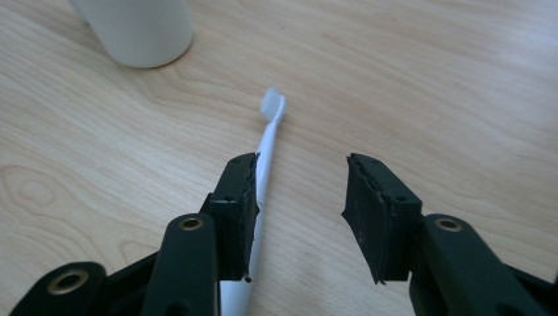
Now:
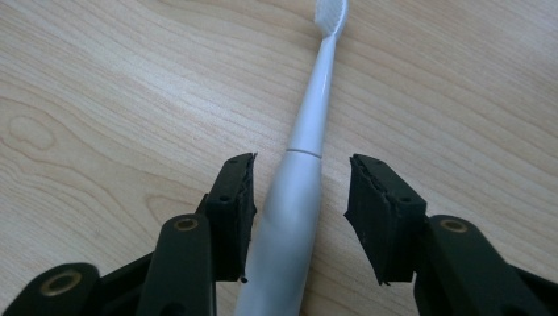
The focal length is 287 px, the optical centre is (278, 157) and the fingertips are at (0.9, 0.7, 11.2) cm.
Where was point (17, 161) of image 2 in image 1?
[19, 215]
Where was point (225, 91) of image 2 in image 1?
[195, 162]
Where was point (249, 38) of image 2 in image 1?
[216, 125]
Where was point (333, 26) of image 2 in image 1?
[274, 115]
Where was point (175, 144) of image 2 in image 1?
[152, 200]
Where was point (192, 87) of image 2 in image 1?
[171, 159]
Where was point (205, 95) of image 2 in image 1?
[180, 164]
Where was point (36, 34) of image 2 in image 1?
[59, 123]
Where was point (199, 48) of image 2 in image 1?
[179, 131]
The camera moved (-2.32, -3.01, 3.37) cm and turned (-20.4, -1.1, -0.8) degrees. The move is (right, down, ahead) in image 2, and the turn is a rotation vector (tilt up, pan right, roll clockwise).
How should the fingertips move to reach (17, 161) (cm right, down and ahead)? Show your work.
In image 1: (19, 215)
Lens distortion: small
Corrected for the turn = (19, 215) rotated by (20.4, 1.1, 0.8) degrees = (30, 108)
Shift in y = 108 − 161 = -53 px
Pixels from centre = 108 − 157 = -49 px
Depth = (focal length × move down − pixels from centre × move ahead) ÷ shift = (287 × (-3.01) − (-49) × 3.37) ÷ (-53) = (-863.87 − (-165.13)) ÷ (-53) = -698.74 ÷ (-53) = 13.2 cm
Right of the camera = (x − centre x) × depth ÷ focal length = (17 − 278) × 13.2 ÷ 287 = -12.0 cm
Down from the camera = (y − centre y) × depth ÷ focal length = (161 − 157) × 13.2 ÷ 287 = 0.2 cm
Offset = (right, down, depth) − fingertips = (-12.0, 0.2, 13.2) − (0.9, 0.7, 11.2) = (-12.9, -0.5, 2.0) cm
Would the fingertips close on that exact spot? no
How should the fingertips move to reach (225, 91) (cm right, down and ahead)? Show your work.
In image 1: (195, 162)
Lens distortion: small
Corrected for the turn = (195, 162) rotated by (20.4, 1.1, 0.8) degrees = (197, 55)
Shift in y = 55 − 91 = -36 px
Pixels from centre = 55 − 157 = -102 px
Depth = (focal length × move down − pixels from centre × move ahead) ÷ shift = (287 × (-3.01) − (-102) × 3.37) ÷ (-36) = (-863.87 − (-343.74)) ÷ (-36) = -520.13 ÷ (-36) = 14.4 cm
Right of the camera = (x − centre x) × depth ÷ focal length = (225 − 278) × 14.4 ÷ 287 = -2.7 cm
Down from the camera = (y − centre y) × depth ÷ focal length = (91 − 157) × 14.4 ÷ 287 = -3.3 cm
Offset = (right, down, depth) − fingertips = (-2.7, -3.3, 14.4) − (0.9, 0.7, 11.2) = (-3.6, -4.0, 3.2) cm
Would the fingertips close on that exact spot? no
